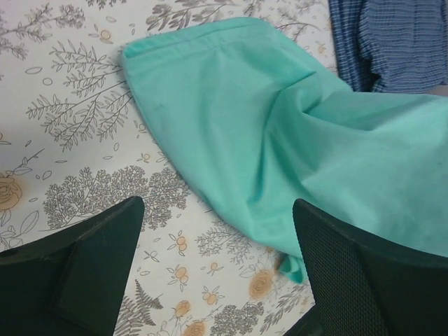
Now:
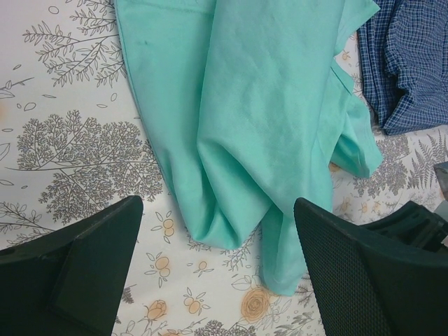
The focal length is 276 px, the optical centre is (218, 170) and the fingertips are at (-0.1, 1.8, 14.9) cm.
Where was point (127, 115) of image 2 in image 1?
[130, 159]
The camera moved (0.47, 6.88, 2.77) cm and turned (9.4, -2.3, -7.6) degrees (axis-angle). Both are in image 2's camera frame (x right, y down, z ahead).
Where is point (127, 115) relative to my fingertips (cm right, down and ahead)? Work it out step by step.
In image 1: (130, 159)
Lens distortion: small
Corrected for the turn = (130, 159) rotated by (-9.4, 2.3, 7.6) degrees = (141, 193)
Parallax in y = 193 - 115 = 78 px
Pixels from centre = 193 - 170 = 23 px
Depth = (focal length * move down - pixels from centre * move ahead) / parallax = (276 * 6.88 - 23 * 2.77) / 78 = (1898.88 - 63.71) / 78 = 1835.17 / 78 = 23.5 cm
Right of the camera ~ -7.9 cm
Down from the camera ~ -4.8 cm
Offset = (right, down, depth) - fingertips = (-7.9, -4.8, 23.5) - (-0.1, 1.8, 14.9) = (-7.8, -6.6, 8.6) cm
Between the fingers? no
